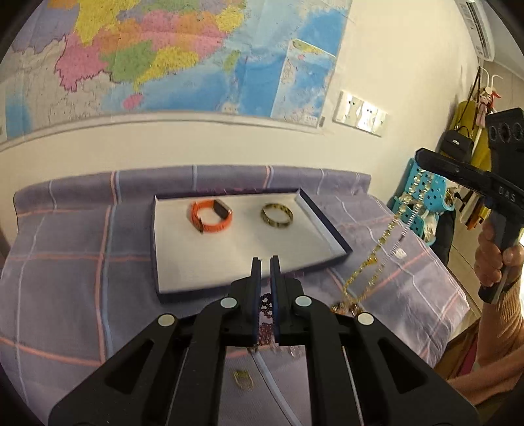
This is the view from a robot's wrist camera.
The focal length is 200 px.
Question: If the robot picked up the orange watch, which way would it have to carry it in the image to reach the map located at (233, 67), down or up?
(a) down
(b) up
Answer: (b)

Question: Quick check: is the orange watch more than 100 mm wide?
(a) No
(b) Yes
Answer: (a)

